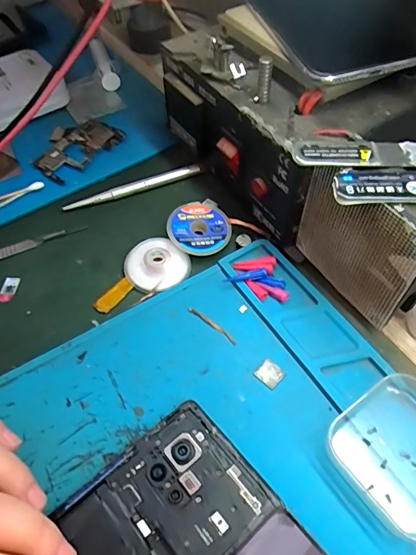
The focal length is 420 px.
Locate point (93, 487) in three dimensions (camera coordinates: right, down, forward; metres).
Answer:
(-0.056, 0.103, 0.206)

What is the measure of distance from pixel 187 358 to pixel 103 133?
0.227m

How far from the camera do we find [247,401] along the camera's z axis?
23.5 cm

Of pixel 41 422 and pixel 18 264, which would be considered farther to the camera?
pixel 18 264

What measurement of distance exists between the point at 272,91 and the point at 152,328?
16.3cm

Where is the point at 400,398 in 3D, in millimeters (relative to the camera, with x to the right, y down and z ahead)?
(104, 65, 228)

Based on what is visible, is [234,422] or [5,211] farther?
[5,211]

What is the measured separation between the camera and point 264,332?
259 mm

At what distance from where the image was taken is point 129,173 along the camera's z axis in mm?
352

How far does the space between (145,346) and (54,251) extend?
10.9 centimetres

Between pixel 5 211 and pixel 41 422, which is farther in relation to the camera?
pixel 5 211

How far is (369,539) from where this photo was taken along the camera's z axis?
0.636 ft

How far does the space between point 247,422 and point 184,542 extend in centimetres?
6.4

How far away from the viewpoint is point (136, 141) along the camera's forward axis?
1.218 feet

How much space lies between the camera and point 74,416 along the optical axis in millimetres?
236

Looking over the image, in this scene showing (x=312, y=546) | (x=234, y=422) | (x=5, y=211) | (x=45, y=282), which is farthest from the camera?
(x=5, y=211)

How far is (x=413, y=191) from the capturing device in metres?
0.201

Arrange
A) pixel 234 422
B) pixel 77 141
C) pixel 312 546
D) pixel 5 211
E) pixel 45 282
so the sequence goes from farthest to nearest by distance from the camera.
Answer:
1. pixel 77 141
2. pixel 5 211
3. pixel 45 282
4. pixel 234 422
5. pixel 312 546

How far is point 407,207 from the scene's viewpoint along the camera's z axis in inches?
7.99

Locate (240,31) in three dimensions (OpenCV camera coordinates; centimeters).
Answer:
(2.1, -16.3, 27.8)

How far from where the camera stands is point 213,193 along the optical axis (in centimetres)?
33.0

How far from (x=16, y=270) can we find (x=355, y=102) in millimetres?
251

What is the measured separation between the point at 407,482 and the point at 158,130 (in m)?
0.318
